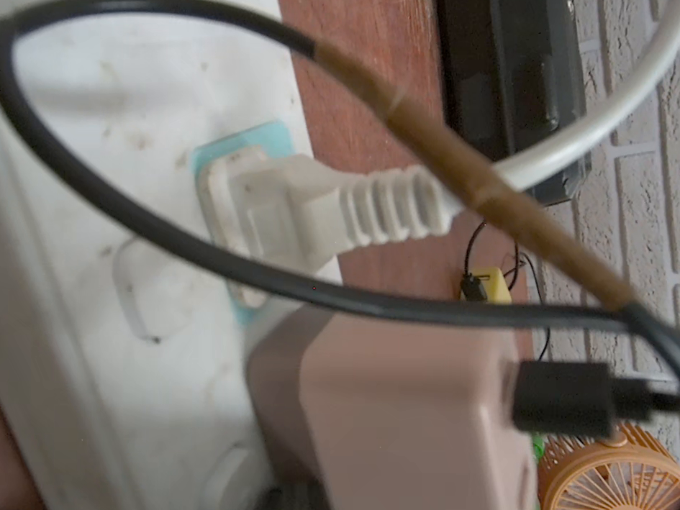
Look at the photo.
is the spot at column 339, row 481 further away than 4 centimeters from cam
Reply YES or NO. YES
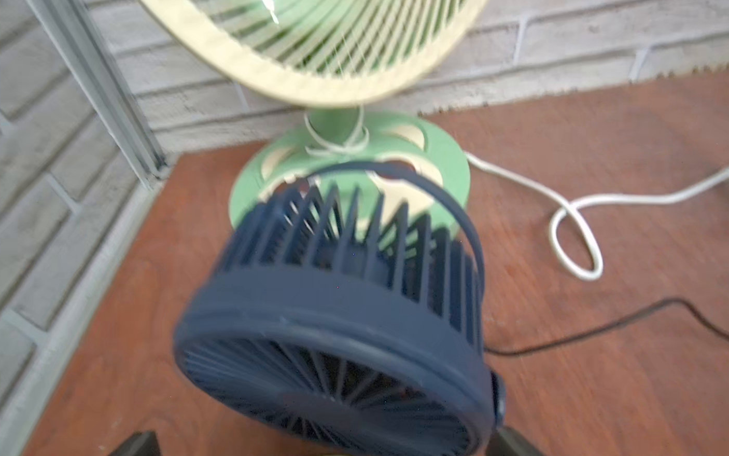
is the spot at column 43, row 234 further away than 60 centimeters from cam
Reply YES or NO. NO
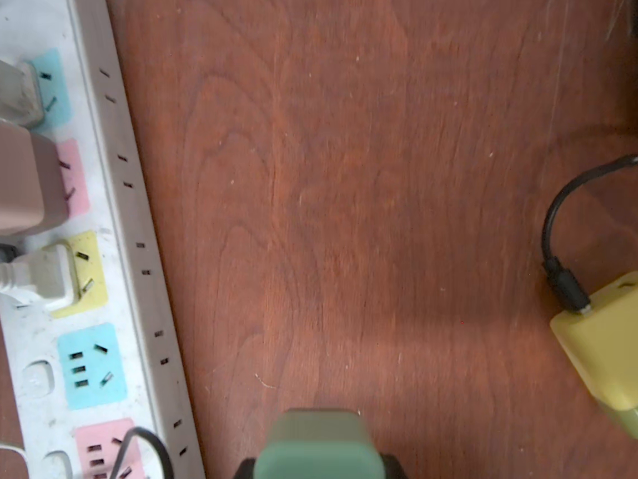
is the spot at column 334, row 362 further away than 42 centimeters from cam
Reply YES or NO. NO
